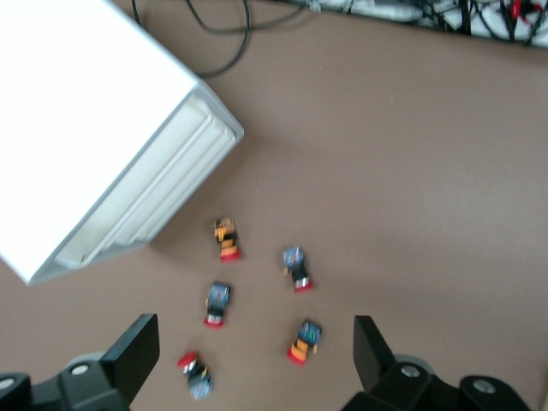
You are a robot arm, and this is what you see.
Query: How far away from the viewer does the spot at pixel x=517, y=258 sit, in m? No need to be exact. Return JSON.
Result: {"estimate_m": 0.60}
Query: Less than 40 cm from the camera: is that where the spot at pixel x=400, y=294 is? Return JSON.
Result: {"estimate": false}
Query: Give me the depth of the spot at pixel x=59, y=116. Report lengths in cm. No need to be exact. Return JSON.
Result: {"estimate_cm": 34}
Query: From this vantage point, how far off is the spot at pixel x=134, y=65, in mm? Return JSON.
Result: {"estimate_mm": 332}
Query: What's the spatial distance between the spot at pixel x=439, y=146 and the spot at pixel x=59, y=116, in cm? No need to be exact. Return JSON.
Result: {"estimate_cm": 58}
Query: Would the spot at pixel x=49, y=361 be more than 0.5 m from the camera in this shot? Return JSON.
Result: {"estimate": true}
